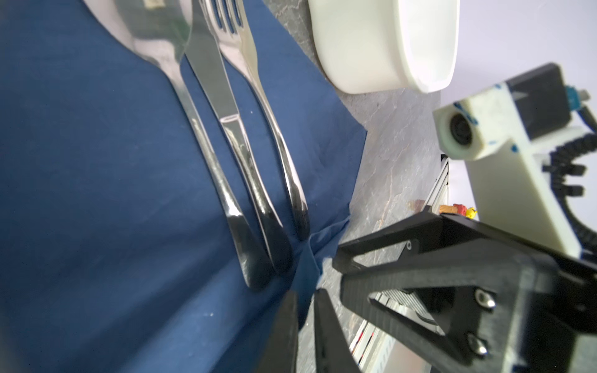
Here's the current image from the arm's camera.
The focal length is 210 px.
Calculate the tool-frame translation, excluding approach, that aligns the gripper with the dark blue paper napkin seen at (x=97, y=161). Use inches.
2.8 inches left and 2.4 inches up
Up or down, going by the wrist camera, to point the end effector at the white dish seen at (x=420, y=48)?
Up
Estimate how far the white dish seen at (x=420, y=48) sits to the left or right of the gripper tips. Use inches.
5.0 inches right
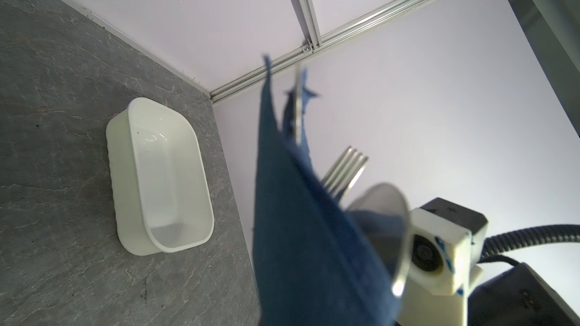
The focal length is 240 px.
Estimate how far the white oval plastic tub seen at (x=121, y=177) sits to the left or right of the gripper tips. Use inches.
9.9 inches left
